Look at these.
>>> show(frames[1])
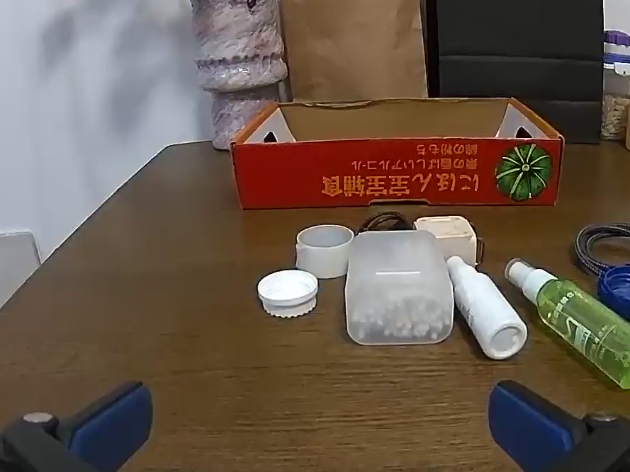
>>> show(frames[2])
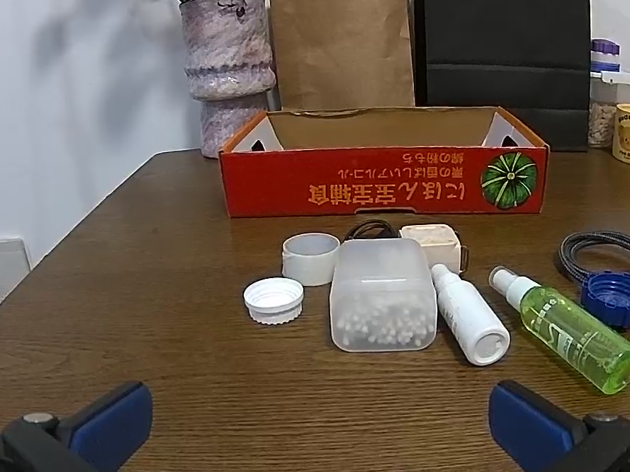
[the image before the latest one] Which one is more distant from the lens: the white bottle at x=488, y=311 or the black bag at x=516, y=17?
black bag
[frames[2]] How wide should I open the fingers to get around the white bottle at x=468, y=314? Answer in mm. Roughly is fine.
29
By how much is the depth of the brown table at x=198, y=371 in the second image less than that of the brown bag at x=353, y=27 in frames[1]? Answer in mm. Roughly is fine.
411
